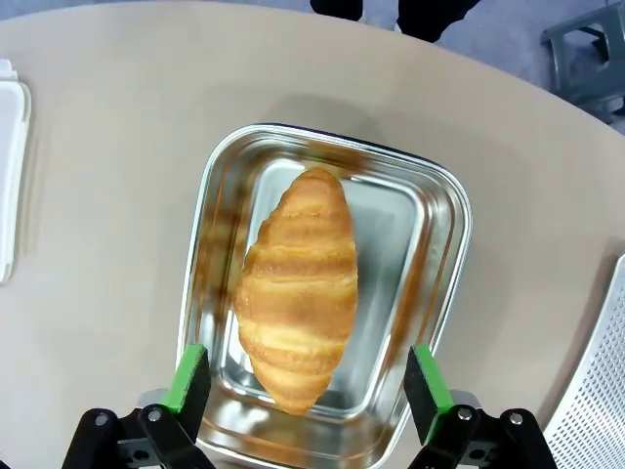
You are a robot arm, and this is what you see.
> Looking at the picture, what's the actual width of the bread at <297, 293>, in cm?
6.5
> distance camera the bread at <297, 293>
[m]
0.173
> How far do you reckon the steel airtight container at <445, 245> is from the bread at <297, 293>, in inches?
3.0
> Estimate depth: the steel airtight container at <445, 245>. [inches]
6.6
